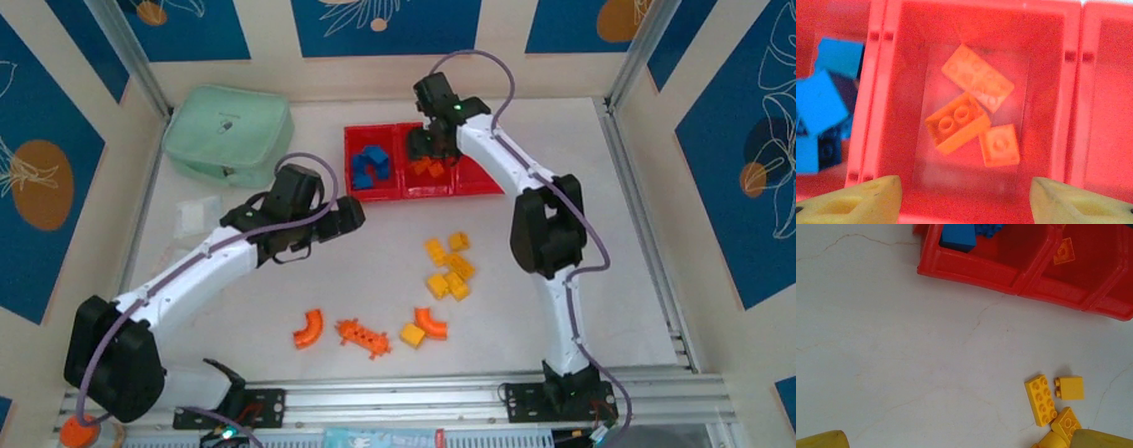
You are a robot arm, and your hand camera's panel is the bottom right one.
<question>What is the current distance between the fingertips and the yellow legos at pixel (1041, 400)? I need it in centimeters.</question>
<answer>22.5</answer>
